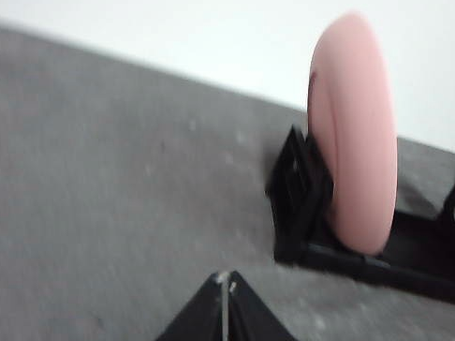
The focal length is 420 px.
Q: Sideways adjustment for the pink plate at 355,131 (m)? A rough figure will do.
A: right by 0.08 meters
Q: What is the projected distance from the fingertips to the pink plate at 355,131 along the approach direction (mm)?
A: about 165 millimeters
